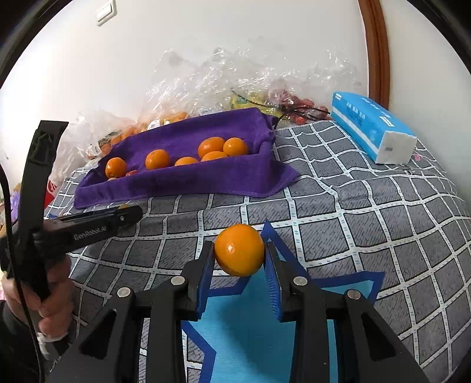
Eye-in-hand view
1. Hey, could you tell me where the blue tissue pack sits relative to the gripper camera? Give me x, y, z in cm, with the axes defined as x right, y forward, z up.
(19.0, 16.7, 7.8)
